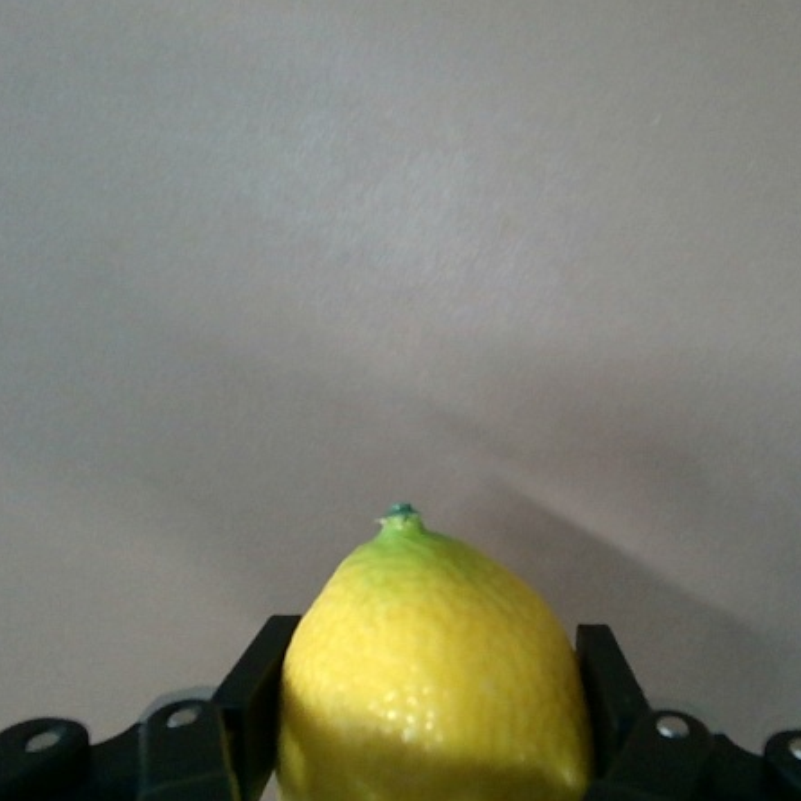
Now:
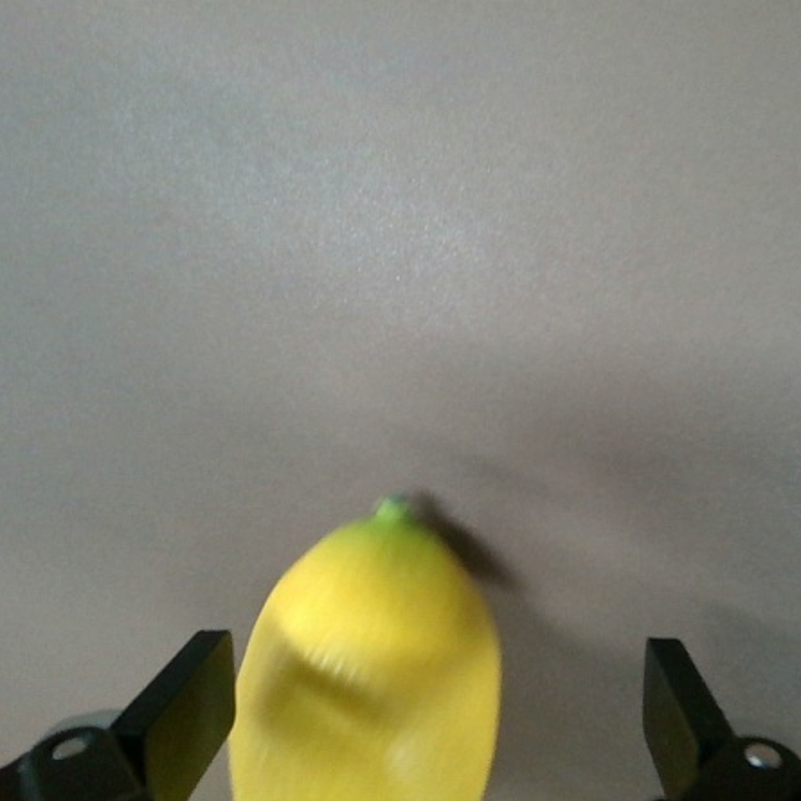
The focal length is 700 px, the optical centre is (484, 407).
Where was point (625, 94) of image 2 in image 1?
[498, 198]
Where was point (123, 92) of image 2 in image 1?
[67, 166]
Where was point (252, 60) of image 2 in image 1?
[179, 146]
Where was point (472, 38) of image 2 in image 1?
[368, 140]
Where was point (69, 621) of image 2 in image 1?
[2, 624]
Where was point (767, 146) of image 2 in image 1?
[620, 252]
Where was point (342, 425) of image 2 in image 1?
[244, 470]
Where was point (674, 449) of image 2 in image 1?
[528, 511]
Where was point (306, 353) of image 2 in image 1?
[215, 405]
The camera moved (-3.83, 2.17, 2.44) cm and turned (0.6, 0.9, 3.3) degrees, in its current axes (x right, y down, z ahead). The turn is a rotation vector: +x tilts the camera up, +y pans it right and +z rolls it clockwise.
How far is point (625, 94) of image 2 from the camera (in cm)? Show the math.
Match in image 1: (498, 198)
Lens distortion: small
Without the rotation = (498, 198) rotated by (-0.6, -0.9, -3.3) degrees = (475, 206)
Shift in x = 475 - 625 = -150 px
Pixels from centre = 475 - 484 = -9 px
Depth = (focal length * move right - pixels from centre * move ahead) / shift = (700 * (-3.83) - (-9) * 2.44) / (-150) = (-2681 - (-21.96)) / (-150) = -2659.04 / (-150) = 17.7 cm
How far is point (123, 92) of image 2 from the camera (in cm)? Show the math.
Match in image 1: (67, 166)
Lens distortion: small
Without the rotation = (67, 166) rotated by (-0.6, -0.9, -3.3) degrees = (40, 197)
Shift in y = 197 - 92 = 105 px
Pixels from centre = 197 - 407 = -210 px
Depth = (focal length * move down - pixels from centre * move ahead) / shift = (700 * 2.17 - (-210) * 2.44) / 105 = (1519 - (-512.4)) / 105 = 2031.4 / 105 = 19.3 cm
